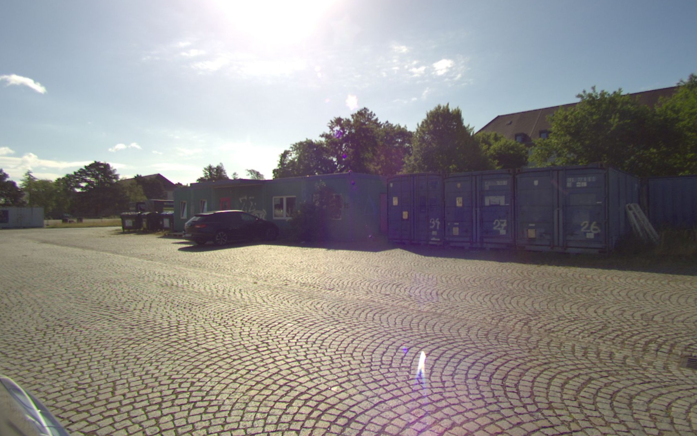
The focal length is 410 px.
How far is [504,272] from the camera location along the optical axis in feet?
29.2

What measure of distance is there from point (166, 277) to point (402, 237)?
8843 millimetres

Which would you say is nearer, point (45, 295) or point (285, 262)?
point (45, 295)

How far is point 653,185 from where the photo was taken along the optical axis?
1600 centimetres

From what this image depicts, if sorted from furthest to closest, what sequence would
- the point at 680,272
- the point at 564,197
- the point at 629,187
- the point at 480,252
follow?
1. the point at 629,187
2. the point at 480,252
3. the point at 564,197
4. the point at 680,272

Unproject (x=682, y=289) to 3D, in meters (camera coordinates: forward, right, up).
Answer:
(6.76, 5.62, -1.17)

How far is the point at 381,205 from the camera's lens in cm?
1956

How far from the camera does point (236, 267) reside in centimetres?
1116

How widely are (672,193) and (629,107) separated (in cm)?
1472

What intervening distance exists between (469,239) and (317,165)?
38.7 metres

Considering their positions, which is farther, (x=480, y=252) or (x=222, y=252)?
(x=222, y=252)

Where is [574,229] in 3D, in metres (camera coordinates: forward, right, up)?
(11.59, 6.50, -0.31)

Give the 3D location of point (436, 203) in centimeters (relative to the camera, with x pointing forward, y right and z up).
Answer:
(1460, 317, 52)

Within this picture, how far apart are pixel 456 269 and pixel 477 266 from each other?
2.38 ft

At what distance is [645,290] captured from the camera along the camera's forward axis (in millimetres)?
6856

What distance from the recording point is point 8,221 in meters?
50.2

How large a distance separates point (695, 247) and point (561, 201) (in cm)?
365

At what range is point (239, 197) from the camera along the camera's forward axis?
23061 mm

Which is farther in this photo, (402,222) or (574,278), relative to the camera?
(402,222)

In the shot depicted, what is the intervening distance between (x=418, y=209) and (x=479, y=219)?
2.40 metres

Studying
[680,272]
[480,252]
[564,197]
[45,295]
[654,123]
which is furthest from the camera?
[654,123]

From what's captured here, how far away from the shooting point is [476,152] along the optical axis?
149ft

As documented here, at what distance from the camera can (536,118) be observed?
7180 cm
